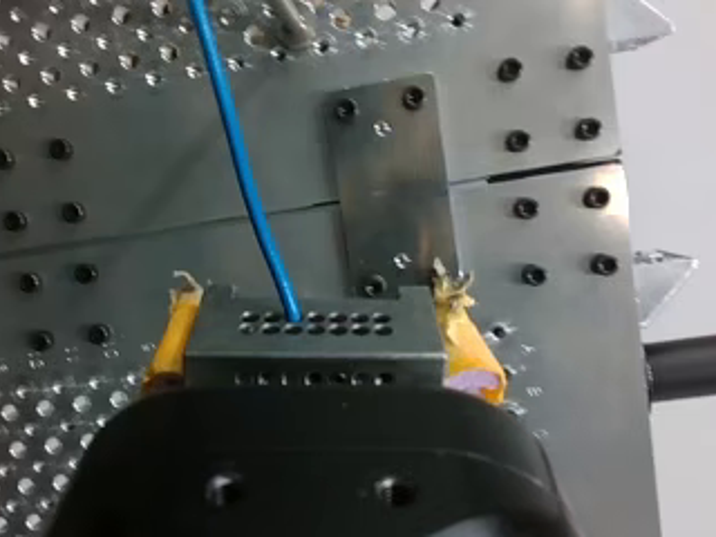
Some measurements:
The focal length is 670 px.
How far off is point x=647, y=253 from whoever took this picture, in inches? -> 13.2 in
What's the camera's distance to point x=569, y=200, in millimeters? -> 309 mm
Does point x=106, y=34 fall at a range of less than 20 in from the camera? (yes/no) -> yes
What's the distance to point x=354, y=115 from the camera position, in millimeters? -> 308 mm
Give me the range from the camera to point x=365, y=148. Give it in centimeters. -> 31.1 cm
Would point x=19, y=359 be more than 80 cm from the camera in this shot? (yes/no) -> no
